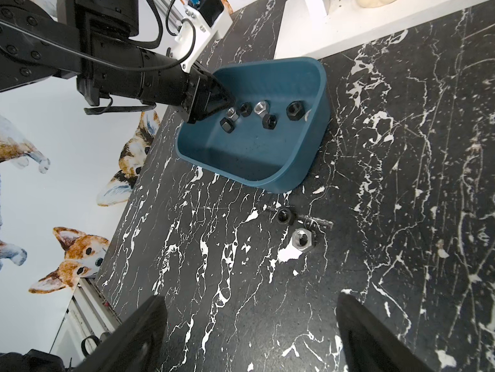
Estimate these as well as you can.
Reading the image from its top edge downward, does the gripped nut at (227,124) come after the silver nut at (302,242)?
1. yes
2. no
2
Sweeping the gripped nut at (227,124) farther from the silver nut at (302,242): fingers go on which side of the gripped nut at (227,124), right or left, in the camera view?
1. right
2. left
1
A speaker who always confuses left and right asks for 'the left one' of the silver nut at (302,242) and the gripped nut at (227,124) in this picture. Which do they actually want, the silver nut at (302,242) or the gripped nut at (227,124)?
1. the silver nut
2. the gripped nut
1
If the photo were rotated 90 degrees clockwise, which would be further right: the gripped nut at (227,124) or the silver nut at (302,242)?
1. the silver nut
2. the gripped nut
2
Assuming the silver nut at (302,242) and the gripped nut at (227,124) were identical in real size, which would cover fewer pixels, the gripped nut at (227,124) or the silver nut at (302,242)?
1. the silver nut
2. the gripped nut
2
